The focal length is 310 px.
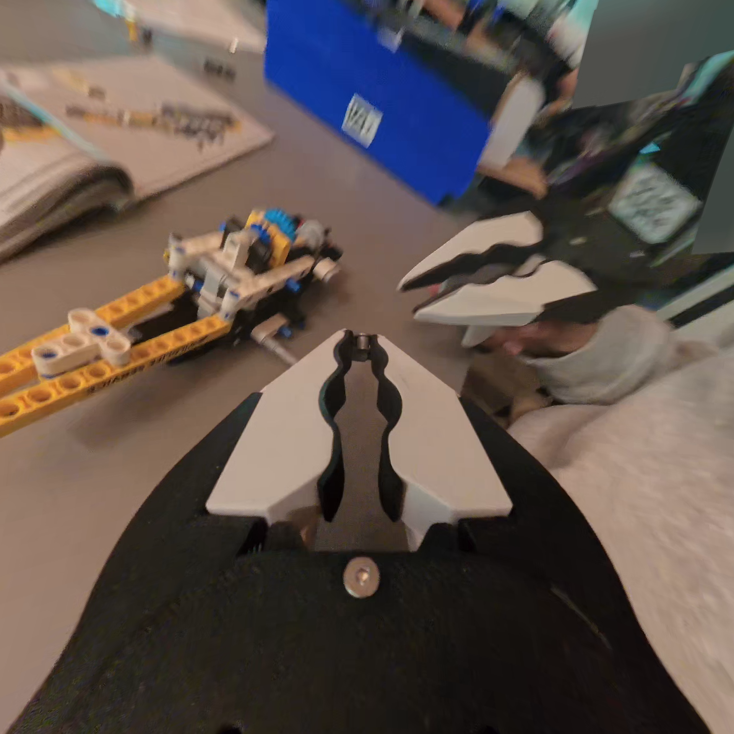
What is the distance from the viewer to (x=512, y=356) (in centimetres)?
30.3

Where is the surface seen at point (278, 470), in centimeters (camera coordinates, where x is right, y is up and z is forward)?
(-2.1, -2.4, 7.2)

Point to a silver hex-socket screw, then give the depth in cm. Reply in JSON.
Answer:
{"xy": [360, 577], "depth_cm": 5.2}

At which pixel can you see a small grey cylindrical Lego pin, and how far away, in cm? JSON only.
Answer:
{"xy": [361, 346], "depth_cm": 14.1}

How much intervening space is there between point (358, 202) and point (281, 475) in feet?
1.086

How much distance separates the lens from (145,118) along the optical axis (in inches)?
9.62

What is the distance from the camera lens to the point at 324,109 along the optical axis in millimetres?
378

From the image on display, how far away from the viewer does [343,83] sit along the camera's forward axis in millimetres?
351

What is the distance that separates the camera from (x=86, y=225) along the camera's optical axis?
0.589ft

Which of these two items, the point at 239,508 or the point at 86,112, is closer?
the point at 239,508

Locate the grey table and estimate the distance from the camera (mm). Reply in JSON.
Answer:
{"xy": [357, 206], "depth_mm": 327}

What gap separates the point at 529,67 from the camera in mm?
1124

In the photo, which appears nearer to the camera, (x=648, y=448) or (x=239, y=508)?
(x=239, y=508)

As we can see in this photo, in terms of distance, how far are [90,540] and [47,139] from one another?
0.645 ft

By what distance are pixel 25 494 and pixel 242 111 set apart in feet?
1.232

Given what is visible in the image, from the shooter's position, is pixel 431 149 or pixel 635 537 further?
pixel 431 149

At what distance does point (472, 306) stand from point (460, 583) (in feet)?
0.422

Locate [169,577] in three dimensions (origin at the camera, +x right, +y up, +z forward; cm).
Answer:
(-3.4, -3.6, 5.3)

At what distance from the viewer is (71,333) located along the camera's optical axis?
0.349 ft

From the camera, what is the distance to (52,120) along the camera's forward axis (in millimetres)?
167

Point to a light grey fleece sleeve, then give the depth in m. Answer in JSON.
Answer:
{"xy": [595, 357], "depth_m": 0.249}
